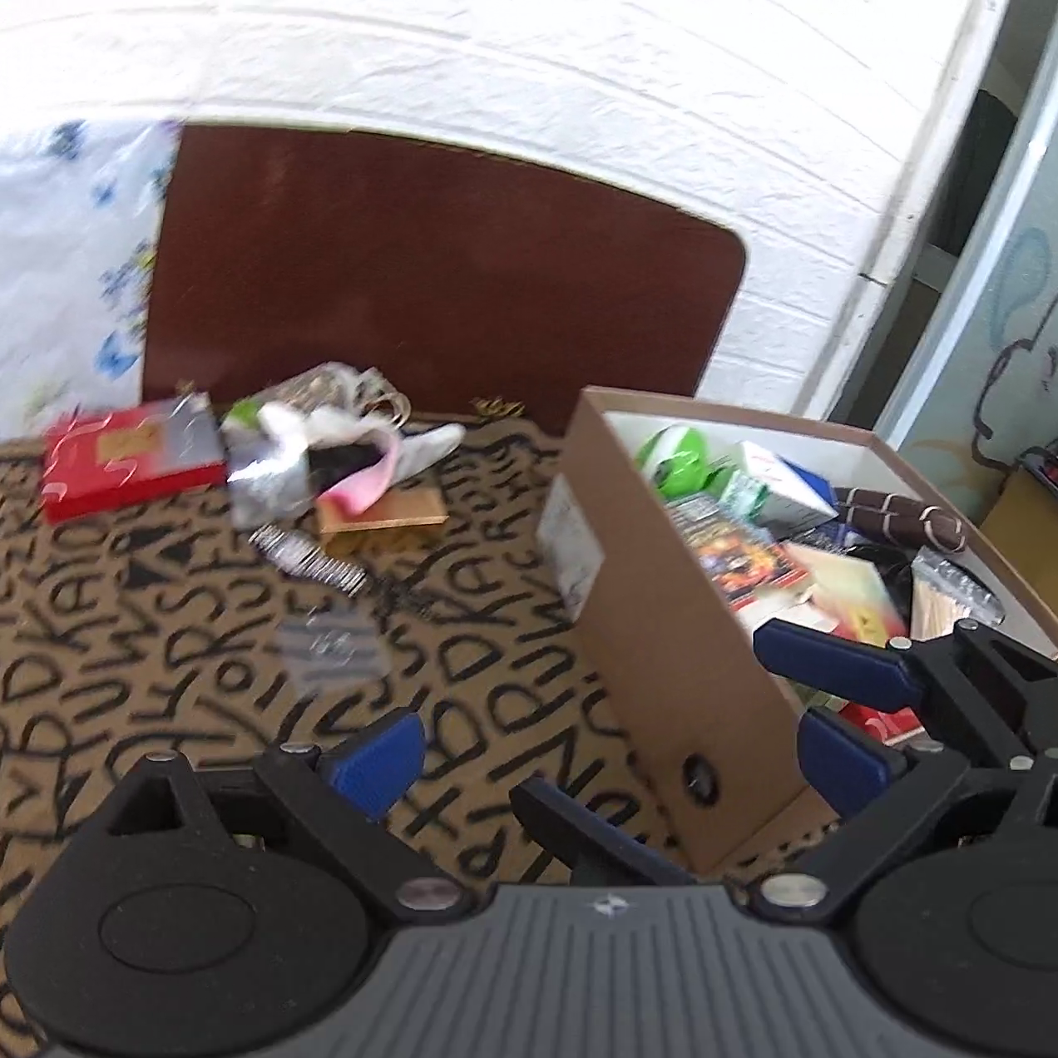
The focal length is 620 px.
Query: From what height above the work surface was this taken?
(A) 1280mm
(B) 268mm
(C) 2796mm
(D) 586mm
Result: (B)
